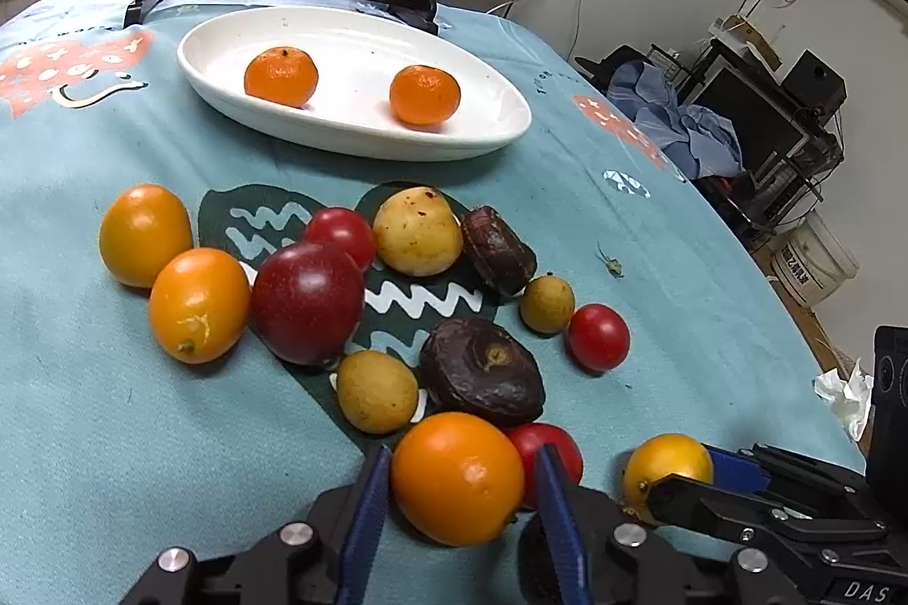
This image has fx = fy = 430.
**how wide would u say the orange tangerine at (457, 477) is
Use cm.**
approx. 3.8 cm

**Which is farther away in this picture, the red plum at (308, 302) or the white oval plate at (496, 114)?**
the white oval plate

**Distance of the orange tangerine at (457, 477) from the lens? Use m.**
approx. 0.103 m

